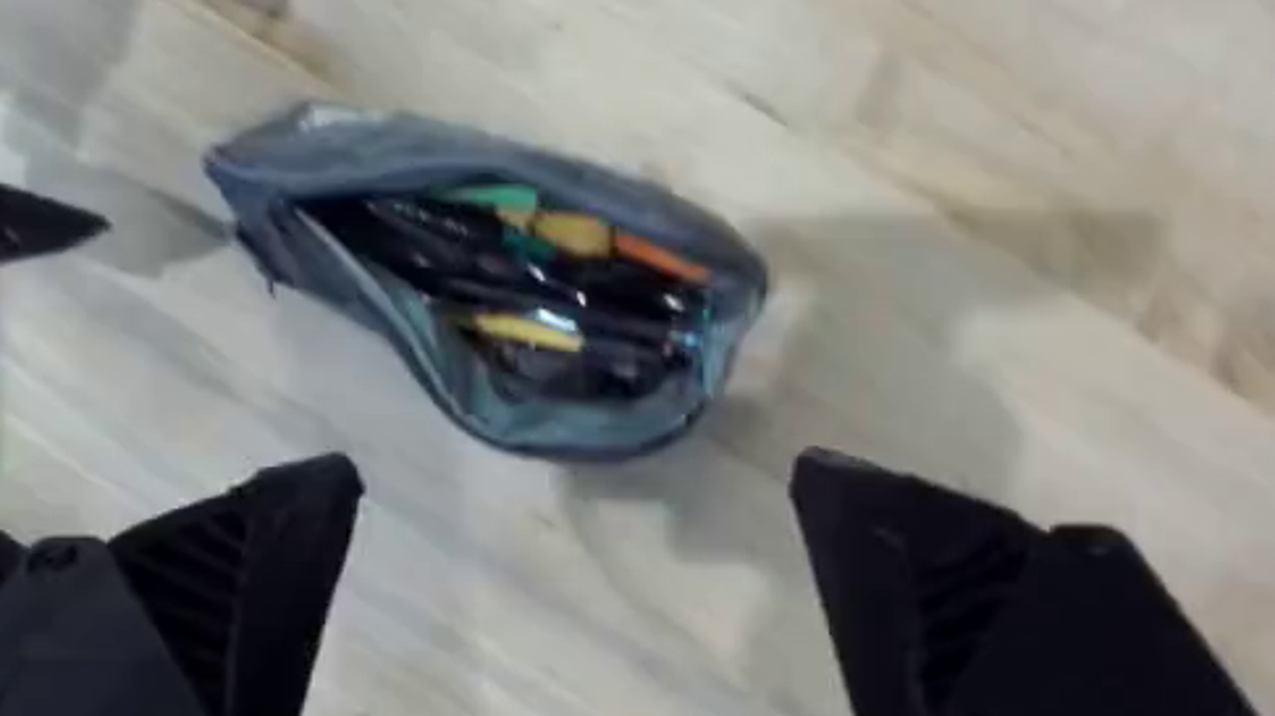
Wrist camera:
**Width of the bag seen at (478, 281) please.
A) 9.7 cm B) 4.9 cm C) 19.2 cm D) 2.5 cm**
A

**What would the bag seen at (478, 281) measure tip to tip?
A) 21.3 cm B) 35.9 cm**
A

**Tell me the distance from the viewpoint to the bag seen at (478, 281).
A) 41.0 cm B) 26.8 cm**
A

